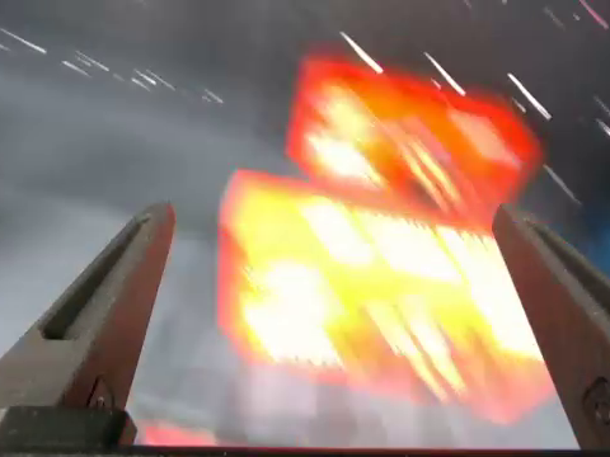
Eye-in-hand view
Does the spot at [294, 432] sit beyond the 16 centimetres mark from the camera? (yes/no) yes
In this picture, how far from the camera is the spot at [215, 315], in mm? approximately 280 millimetres
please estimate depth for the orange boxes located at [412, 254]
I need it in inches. approximately 8.5 inches
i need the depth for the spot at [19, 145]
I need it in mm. approximately 362 millimetres
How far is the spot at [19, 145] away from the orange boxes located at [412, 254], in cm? approximately 34.7 centimetres
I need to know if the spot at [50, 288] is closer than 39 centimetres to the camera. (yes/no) yes
